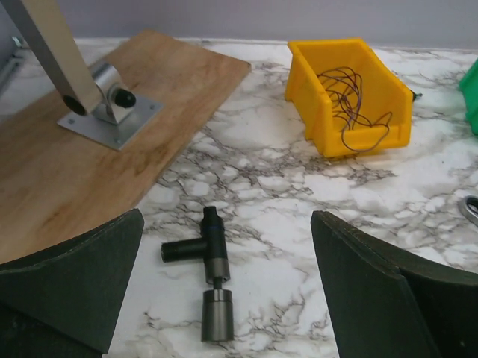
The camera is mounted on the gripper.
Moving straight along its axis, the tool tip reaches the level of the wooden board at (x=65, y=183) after 127 millimetres.
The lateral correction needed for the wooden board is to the left.
